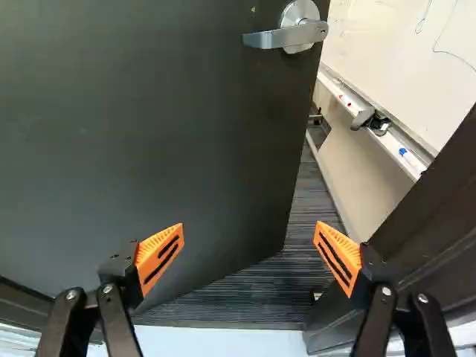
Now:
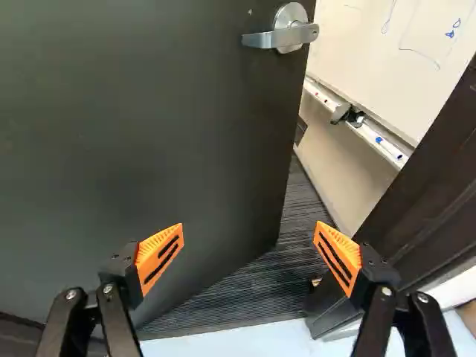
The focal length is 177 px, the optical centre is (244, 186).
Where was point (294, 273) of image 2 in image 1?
[297, 282]
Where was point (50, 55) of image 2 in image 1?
[54, 57]
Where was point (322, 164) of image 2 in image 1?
[341, 171]
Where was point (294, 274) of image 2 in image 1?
[297, 284]
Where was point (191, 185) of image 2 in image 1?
[191, 185]
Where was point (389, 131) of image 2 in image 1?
[416, 142]
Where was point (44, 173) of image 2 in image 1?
[51, 165]
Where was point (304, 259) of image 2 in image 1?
[310, 270]
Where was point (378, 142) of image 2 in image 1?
[402, 154]
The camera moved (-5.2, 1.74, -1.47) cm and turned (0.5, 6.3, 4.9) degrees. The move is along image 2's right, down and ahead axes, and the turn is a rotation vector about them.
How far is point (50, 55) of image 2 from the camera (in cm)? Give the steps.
Same point in image 1: (54, 57)
Lens distortion: too large to triangulate
Depth ≈ 22.5 cm
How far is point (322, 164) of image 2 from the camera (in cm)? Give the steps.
Same point in image 1: (341, 171)
Lens distortion: small
Without the rotation = (341, 171) rotated by (-0.5, -6.3, -4.9) degrees = (316, 166)
Shift in x = 316 − 322 = -6 px, too small to triangulate
Depth ≈ 134.4 cm
